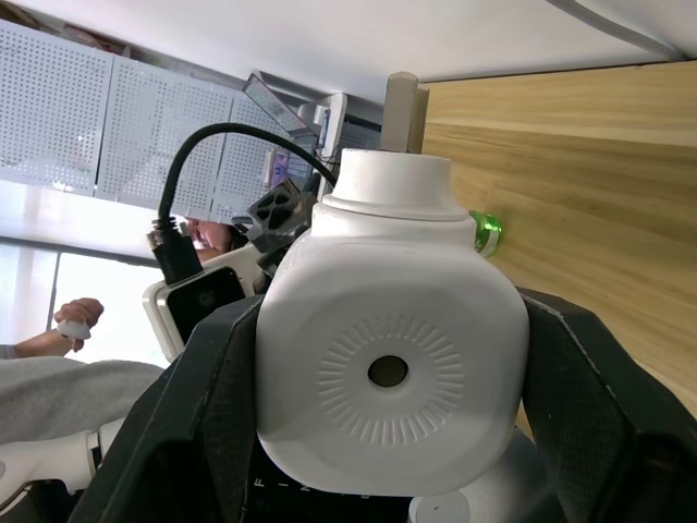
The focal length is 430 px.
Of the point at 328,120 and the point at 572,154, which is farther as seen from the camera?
the point at 328,120

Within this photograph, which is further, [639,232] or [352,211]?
[639,232]

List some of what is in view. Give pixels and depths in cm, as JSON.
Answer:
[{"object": "heater", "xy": [391, 359], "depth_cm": 8.8}]

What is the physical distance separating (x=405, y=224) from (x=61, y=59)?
1.381 m

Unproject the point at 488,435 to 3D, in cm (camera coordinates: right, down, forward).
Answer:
(2.9, 3.6, 8.8)

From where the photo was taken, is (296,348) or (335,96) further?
(335,96)

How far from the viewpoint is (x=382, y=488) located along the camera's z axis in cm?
9.2

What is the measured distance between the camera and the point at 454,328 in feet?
0.271

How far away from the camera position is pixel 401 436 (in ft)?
0.294

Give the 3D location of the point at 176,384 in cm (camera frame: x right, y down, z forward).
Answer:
(-2.6, 1.9, 6.5)

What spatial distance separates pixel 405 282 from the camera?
8.1cm

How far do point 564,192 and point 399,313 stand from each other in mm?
362

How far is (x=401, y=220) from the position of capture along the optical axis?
86mm

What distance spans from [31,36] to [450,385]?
1.418 m

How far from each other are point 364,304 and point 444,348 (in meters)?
0.019

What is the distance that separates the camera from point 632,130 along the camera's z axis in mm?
332

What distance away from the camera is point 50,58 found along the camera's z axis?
109.5cm

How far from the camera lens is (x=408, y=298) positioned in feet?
0.266
